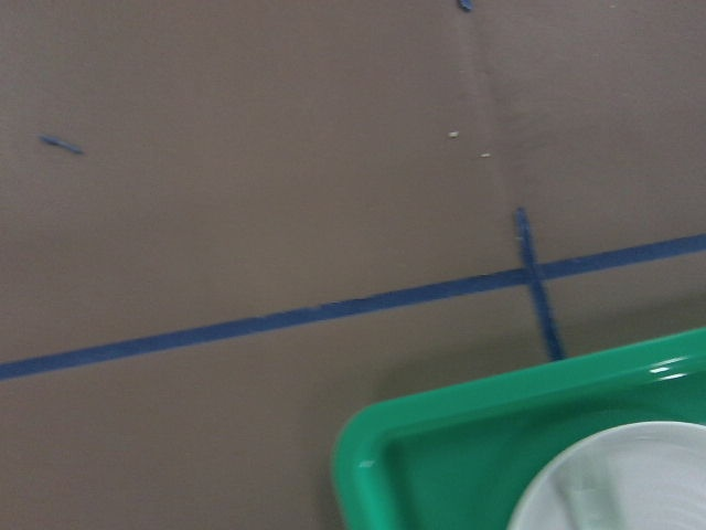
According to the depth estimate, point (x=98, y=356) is 32 centimeters from the camera.
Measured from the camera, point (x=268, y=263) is 31 centimeters away.
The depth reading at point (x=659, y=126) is 30 centimeters.
